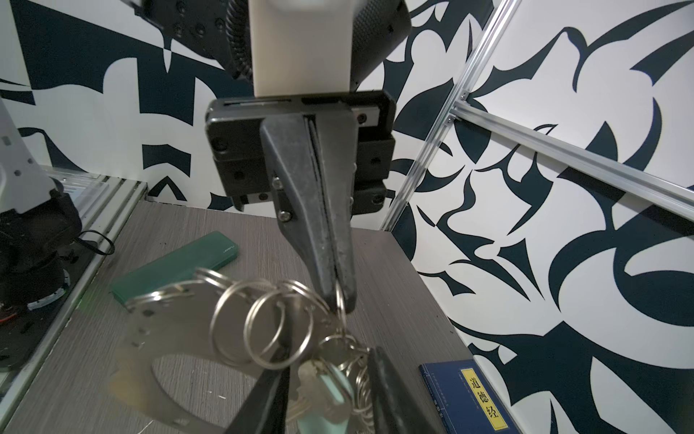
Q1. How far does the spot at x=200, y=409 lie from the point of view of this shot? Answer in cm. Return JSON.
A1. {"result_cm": 30.6}

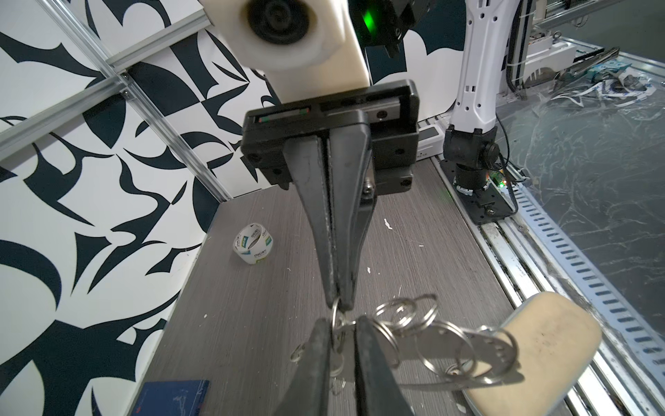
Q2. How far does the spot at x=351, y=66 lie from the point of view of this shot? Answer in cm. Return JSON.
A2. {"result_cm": 12.1}

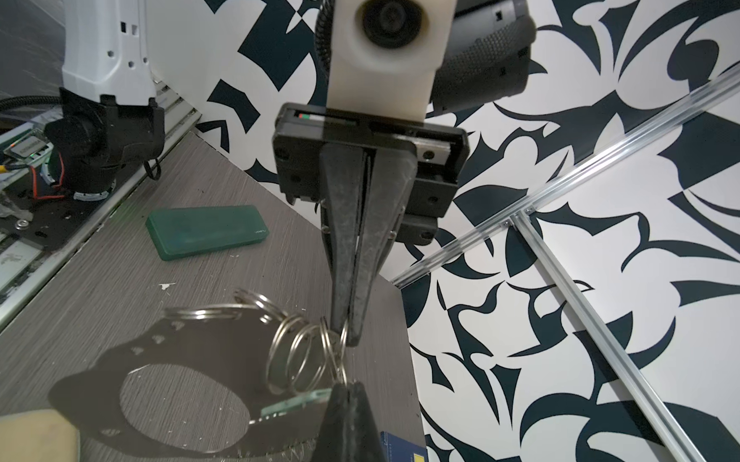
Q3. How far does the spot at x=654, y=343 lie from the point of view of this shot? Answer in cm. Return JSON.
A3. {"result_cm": 52.2}

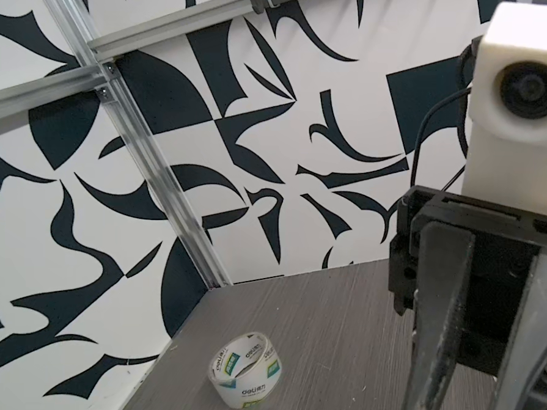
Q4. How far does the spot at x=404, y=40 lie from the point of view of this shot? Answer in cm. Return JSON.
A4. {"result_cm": 63.3}

